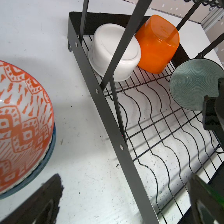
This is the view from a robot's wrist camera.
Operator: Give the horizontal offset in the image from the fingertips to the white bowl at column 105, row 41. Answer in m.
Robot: Left by 0.031 m.
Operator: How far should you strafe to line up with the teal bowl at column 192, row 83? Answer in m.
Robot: Right by 0.161 m.
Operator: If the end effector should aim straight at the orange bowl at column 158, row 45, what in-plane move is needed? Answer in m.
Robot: Right by 0.077 m and up by 0.068 m.
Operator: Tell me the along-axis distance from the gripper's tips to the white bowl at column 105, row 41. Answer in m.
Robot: Around 0.208 m.
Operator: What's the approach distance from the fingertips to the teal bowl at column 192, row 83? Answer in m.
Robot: Around 0.226 m.
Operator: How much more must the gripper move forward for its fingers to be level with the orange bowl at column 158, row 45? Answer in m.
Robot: Around 0.242 m.
